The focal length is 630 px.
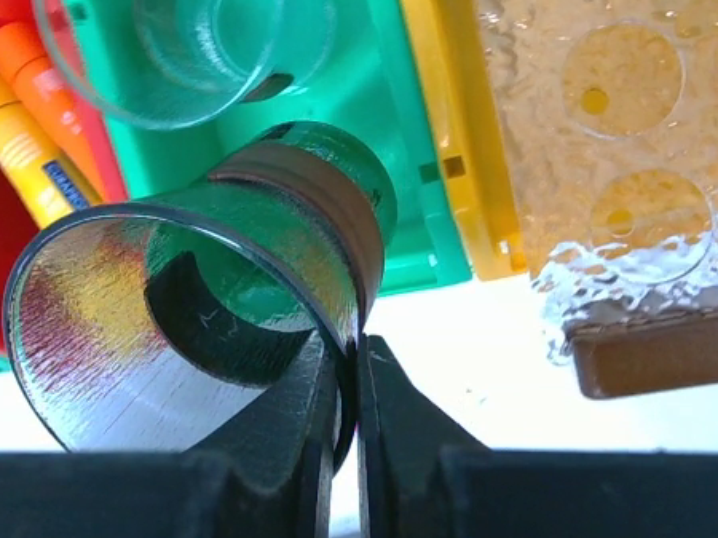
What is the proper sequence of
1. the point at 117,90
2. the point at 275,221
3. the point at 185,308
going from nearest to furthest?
the point at 275,221
the point at 185,308
the point at 117,90

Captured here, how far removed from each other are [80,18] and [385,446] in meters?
0.22

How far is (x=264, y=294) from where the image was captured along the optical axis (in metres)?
0.18

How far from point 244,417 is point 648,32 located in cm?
16.7

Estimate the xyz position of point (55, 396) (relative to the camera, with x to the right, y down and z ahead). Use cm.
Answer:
(-7.1, 3.0, 14.6)

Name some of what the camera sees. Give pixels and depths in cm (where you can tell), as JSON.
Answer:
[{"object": "brown block", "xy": [680, 350], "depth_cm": 17.5}, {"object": "small clear cup", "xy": [195, 308]}, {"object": "green cup bin", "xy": [377, 93], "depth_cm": 29.1}, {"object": "yellow bin", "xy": [461, 85], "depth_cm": 21.2}]

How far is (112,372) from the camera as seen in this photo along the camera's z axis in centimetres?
15.8

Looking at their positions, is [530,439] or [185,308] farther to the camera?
[530,439]

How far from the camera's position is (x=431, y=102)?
0.695 ft

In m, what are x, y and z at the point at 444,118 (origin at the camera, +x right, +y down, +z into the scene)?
(0.029, -0.051, 0.212)

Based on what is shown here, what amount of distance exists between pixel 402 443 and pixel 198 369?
0.340ft

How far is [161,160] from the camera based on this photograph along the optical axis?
0.25 m

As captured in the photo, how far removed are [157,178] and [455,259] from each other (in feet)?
0.41

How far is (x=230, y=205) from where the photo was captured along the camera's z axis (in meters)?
0.13

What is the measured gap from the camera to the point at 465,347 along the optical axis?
32.0 cm

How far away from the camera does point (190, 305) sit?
175 millimetres

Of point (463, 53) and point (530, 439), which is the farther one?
point (530, 439)

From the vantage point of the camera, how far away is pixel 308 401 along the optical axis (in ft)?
0.32
